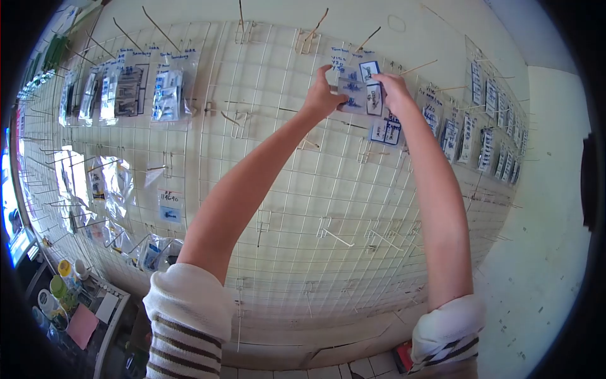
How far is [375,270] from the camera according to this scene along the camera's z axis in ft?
2.24

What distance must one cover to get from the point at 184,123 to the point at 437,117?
69.0 centimetres

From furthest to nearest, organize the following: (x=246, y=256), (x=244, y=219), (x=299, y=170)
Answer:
(x=246, y=256), (x=299, y=170), (x=244, y=219)

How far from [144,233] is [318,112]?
61.5 centimetres

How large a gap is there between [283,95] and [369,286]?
2.610 feet

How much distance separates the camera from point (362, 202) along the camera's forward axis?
54.6 cm

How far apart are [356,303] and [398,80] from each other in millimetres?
887

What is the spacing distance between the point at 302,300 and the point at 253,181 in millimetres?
662

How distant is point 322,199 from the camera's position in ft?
1.73

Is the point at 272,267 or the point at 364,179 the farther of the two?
the point at 272,267

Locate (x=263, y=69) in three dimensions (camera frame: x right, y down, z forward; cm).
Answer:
(-8.4, -25.7, 38.0)

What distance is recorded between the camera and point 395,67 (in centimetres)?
40.4

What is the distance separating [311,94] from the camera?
293mm

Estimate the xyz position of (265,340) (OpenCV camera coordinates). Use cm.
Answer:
(-19.4, 86.3, 78.2)

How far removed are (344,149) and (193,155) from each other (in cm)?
37.9

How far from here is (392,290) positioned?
0.76 m

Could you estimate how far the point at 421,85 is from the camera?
42.6 cm

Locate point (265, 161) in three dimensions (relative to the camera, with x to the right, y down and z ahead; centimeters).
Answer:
(-4.2, -2.5, 22.8)

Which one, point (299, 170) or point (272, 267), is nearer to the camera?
point (299, 170)

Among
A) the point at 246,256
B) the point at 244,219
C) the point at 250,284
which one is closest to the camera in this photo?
the point at 244,219

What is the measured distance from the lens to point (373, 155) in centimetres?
49.1

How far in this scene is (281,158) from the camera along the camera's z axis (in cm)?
25.6

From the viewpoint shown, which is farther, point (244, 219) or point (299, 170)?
point (299, 170)
